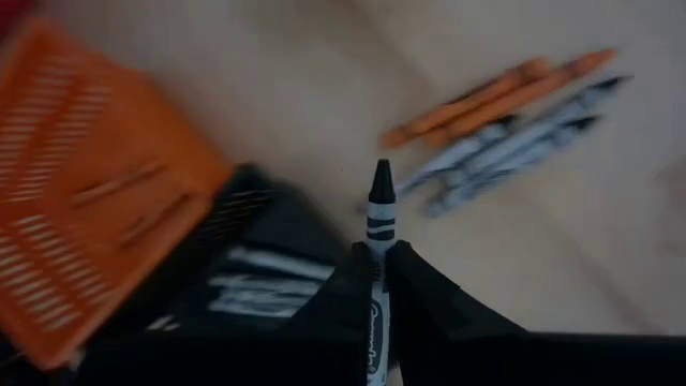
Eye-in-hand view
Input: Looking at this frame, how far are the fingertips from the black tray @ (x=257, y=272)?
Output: 4.8 in.
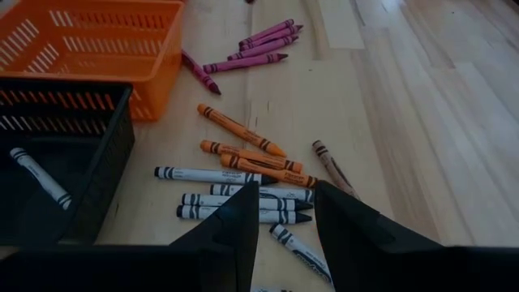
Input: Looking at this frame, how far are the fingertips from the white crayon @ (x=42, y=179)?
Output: 7.2 in.
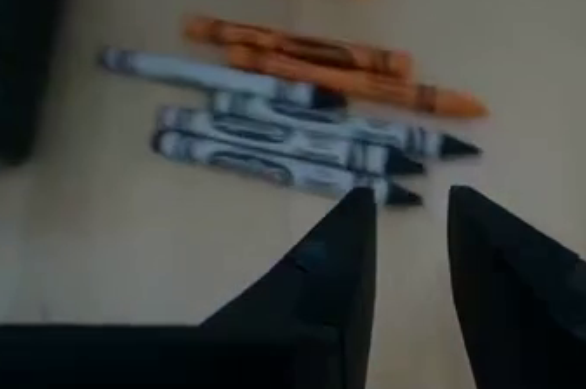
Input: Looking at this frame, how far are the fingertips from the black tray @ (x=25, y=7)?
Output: 5.9 in.
